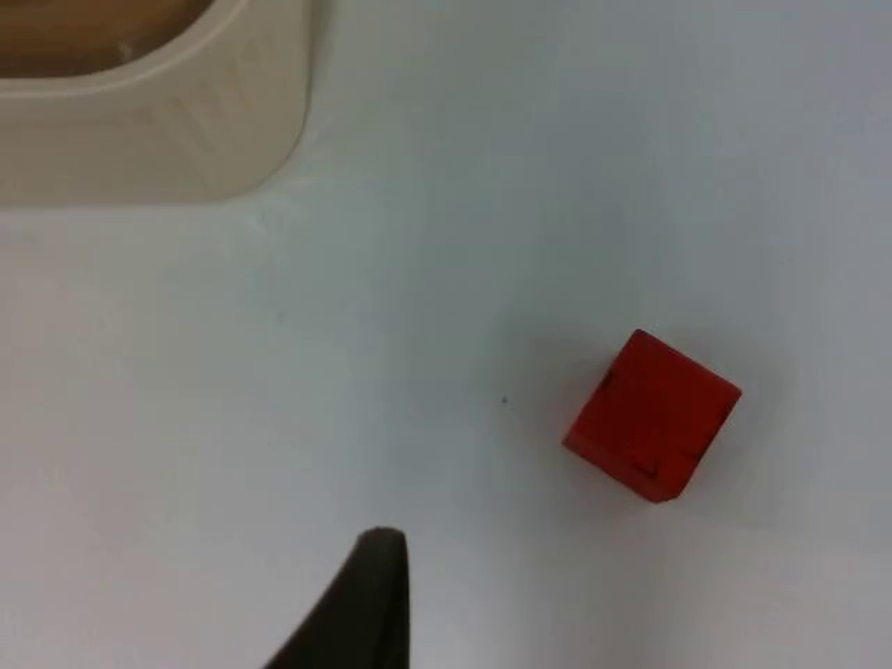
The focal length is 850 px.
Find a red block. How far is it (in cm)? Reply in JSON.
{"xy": [652, 416], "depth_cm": 33.6}
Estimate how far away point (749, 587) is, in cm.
37.2
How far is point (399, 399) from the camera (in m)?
0.399
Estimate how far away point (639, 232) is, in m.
0.412
